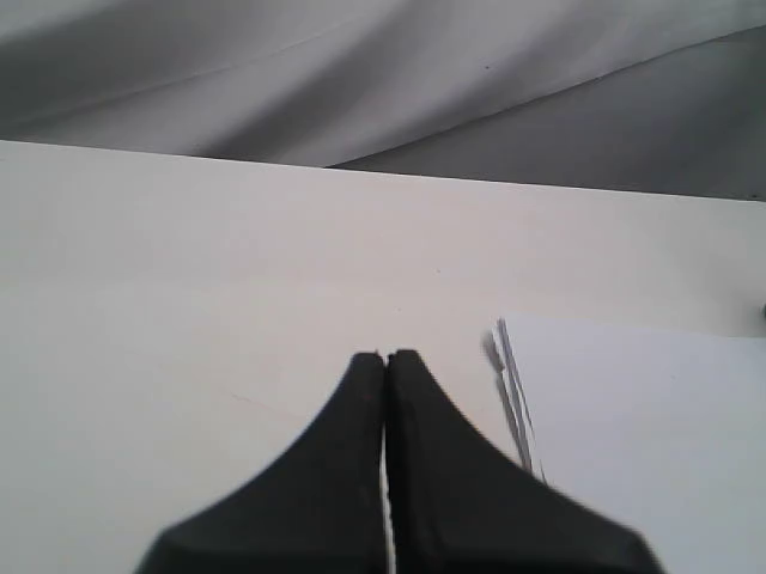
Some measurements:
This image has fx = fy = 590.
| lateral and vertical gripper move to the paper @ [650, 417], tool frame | 177 mm to the right, 164 mm down |
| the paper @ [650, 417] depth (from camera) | 394 mm |
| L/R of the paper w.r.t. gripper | Right |
